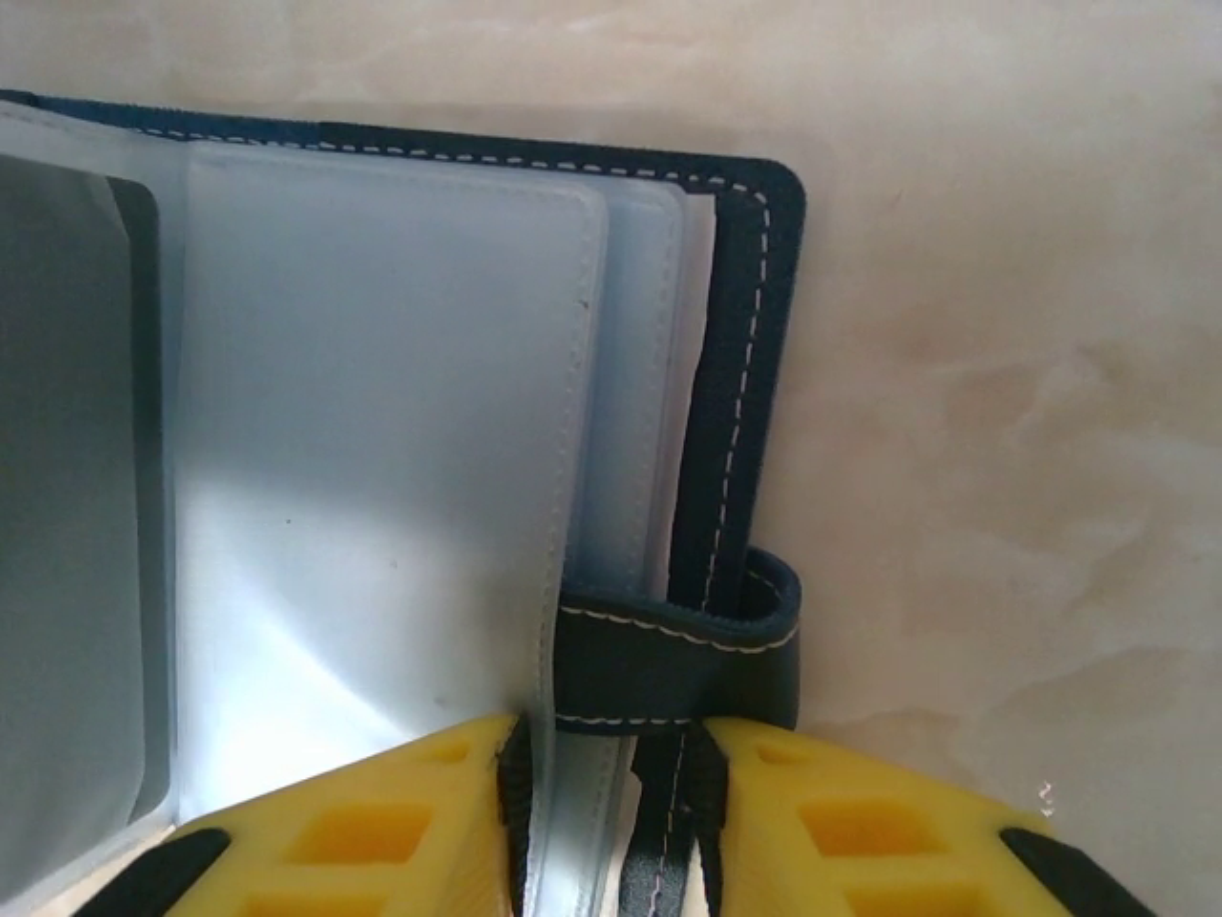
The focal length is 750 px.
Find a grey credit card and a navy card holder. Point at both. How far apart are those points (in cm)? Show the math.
Grey credit card: at (73, 478), depth ≈ 9.0 cm
Navy card holder: at (737, 344), depth ≈ 8.2 cm
Offset across the image ≈ 8.0 cm
Depth offset = 9.0 - 8.2 = 0.8 cm
Straight-line distance = sqrt(offset across the image^2 + depth offset^2) = sqrt(8.0^2 + 0.8^2) = 8.0 cm
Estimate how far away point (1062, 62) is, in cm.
7.4
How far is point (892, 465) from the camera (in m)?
0.08
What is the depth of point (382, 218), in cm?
8.5
